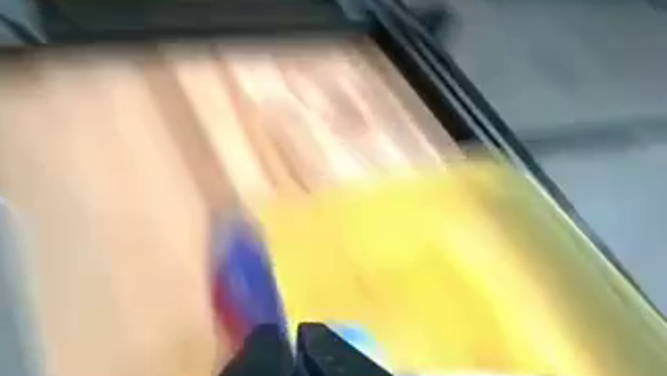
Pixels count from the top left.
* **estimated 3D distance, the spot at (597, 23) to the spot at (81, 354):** 280 centimeters
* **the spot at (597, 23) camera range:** 278 centimeters
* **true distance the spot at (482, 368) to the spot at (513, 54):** 220 centimeters
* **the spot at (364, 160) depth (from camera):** 48 centimeters
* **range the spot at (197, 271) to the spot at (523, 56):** 225 centimeters
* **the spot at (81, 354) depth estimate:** 31 centimeters
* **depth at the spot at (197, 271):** 37 centimeters
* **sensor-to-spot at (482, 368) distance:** 38 centimeters
